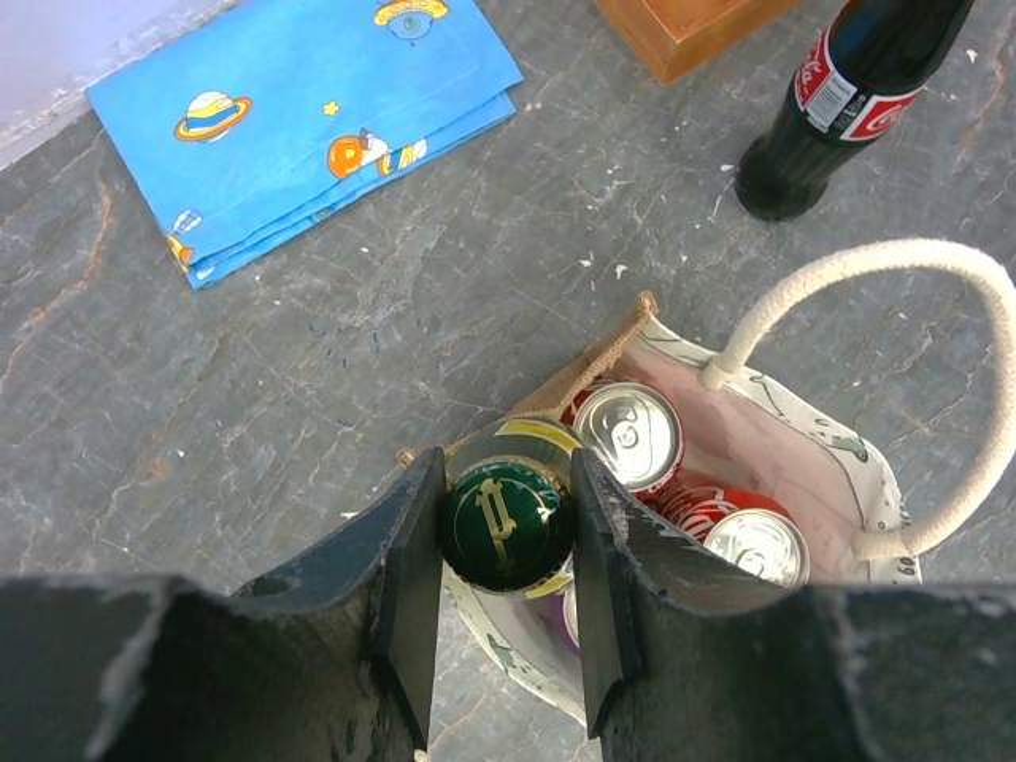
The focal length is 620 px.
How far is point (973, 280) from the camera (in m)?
0.203
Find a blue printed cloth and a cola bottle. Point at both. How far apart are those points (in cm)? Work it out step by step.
Blue printed cloth: pixel (251, 127), depth ≈ 45.3 cm
Cola bottle: pixel (865, 70), depth ≈ 29.3 cm
Offset in the image plane ≈ 36.5 cm
Depth offset = 45.3 - 29.3 = 16.0 cm
Total distance = sqrt(offset in the image plane^2 + depth offset^2) = sqrt(36.5^2 + 16.0^2) = 39.9 cm
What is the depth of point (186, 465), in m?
0.423
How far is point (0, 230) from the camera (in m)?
0.454
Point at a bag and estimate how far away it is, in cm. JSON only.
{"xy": [753, 435], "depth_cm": 33.0}
